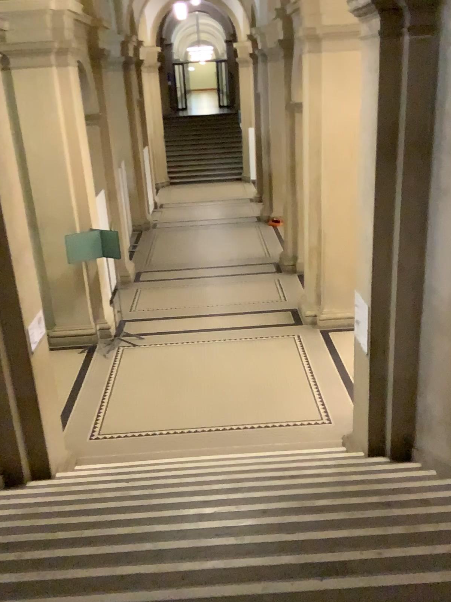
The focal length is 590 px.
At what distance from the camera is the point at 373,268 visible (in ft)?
15.4

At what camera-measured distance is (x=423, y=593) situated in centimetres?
232

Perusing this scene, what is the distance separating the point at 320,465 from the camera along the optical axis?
4.84 metres

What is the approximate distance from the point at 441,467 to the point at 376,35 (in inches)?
124

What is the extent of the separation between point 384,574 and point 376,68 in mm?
3402

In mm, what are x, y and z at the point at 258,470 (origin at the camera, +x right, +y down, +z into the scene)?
(264, 1357, 4808)

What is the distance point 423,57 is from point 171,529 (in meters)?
3.42

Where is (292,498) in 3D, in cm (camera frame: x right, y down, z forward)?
(43, 127, 385)

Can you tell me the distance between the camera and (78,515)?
379 cm

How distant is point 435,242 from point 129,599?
3.08 metres

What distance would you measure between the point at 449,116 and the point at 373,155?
72 cm

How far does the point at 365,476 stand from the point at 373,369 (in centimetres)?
92

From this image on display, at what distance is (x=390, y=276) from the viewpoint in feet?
15.3

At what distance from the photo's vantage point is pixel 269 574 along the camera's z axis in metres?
2.54

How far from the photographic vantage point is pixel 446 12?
370 cm

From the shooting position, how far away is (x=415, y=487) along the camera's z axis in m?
3.91

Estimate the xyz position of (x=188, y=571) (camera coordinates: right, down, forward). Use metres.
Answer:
(-0.16, 1.17, 2.60)

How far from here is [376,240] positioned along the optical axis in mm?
4610
